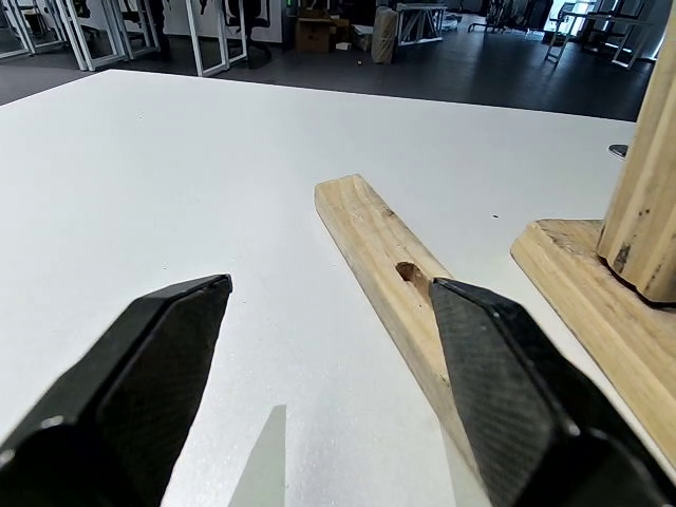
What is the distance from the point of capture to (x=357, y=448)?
113 millimetres

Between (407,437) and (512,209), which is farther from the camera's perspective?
(512,209)

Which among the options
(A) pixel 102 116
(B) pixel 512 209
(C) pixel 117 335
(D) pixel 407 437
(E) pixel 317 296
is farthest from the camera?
(A) pixel 102 116

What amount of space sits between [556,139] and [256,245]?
349mm

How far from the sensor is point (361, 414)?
0.122 meters

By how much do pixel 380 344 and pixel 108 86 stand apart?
50.1 cm

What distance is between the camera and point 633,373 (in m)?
0.127

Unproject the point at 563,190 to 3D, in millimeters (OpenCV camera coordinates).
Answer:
(182, -65, 261)

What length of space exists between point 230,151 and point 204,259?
0.480 feet

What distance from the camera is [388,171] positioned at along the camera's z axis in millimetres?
271

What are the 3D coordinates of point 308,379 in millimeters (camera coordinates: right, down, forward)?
(-13, 45, 131)

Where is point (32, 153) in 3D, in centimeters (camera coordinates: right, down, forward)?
(-25.9, -9.8, 26.6)

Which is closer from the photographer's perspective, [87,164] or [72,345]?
[72,345]

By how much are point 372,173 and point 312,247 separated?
0.366 feet

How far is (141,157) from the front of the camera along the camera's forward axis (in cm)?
26.8

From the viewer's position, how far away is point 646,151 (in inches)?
5.35

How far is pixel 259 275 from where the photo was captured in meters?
0.172

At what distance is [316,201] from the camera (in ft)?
0.692

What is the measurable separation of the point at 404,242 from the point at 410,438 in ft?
0.293

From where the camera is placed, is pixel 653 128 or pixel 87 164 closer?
pixel 653 128

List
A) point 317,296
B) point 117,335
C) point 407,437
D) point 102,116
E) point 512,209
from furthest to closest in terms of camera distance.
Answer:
1. point 102,116
2. point 512,209
3. point 317,296
4. point 407,437
5. point 117,335

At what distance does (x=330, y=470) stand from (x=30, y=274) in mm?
182

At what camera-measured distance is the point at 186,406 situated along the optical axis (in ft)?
0.236
